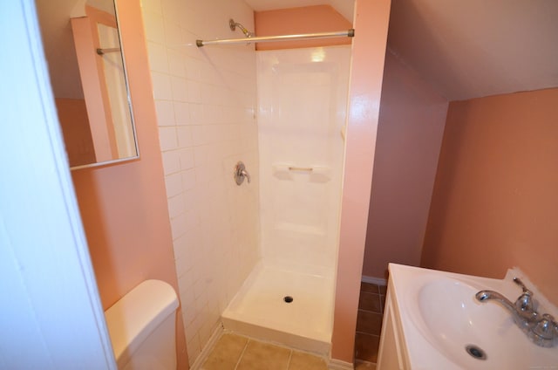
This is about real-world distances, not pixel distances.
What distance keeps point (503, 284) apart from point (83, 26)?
5.85ft

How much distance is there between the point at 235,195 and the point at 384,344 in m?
1.30

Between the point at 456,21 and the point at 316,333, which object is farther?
the point at 316,333

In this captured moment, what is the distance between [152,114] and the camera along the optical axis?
988 millimetres

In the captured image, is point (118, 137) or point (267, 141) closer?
point (118, 137)

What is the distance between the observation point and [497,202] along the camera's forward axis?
1064 mm

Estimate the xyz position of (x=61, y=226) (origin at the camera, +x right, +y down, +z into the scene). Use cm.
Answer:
(-33, 6, 35)

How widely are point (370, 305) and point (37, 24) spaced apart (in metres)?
2.38

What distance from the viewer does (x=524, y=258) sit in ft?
2.86

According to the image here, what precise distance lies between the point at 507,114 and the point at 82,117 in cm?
172

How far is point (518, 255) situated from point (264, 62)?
6.60ft

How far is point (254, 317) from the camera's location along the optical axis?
172 centimetres

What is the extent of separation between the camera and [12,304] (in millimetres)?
375

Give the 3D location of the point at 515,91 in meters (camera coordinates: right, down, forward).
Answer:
(1.04, -0.41, 1.00)

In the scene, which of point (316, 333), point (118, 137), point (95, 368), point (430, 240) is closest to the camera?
point (95, 368)

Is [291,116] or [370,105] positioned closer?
[370,105]

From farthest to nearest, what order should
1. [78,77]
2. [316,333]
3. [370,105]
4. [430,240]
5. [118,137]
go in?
[430,240]
[316,333]
[370,105]
[118,137]
[78,77]

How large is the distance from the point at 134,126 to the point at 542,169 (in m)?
1.53

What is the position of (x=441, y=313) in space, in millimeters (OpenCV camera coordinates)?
(653, 516, 916)

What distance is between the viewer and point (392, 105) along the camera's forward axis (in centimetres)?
182

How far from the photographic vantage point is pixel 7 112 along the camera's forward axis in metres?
0.31

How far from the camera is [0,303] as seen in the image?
374 mm

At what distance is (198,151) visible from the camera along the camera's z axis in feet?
4.31
